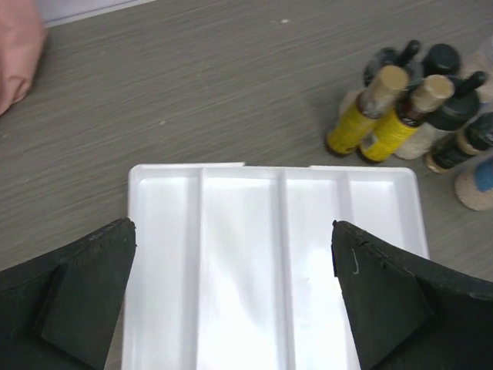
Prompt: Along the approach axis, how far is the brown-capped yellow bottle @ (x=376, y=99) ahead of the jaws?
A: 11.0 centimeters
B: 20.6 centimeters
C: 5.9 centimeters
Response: B: 20.6 centimeters

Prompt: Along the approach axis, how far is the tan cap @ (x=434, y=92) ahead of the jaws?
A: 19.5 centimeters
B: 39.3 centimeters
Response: A: 19.5 centimeters

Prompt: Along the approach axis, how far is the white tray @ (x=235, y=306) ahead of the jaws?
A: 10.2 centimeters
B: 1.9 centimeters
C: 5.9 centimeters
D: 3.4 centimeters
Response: C: 5.9 centimeters

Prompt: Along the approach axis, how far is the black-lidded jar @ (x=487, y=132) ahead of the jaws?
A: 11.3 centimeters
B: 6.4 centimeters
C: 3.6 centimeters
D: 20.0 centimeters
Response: D: 20.0 centimeters

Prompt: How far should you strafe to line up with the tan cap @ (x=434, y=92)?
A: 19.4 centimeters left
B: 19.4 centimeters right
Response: B: 19.4 centimeters right

